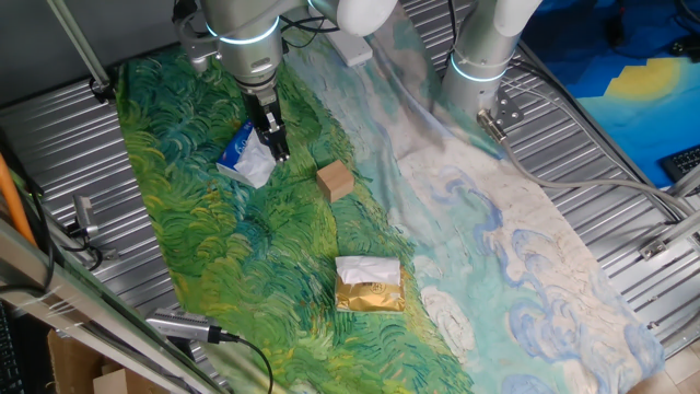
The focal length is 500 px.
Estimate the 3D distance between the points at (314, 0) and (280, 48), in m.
0.121
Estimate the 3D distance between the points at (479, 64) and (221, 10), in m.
0.592
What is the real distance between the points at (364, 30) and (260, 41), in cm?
14.9
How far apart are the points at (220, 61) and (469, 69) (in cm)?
55.1
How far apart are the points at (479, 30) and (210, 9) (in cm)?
55.2
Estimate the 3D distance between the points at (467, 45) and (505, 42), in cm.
7.6
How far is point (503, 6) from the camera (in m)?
0.887
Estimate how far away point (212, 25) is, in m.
0.668
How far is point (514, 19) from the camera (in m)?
0.926
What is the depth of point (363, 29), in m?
0.648
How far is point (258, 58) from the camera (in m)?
0.715
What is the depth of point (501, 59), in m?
1.030
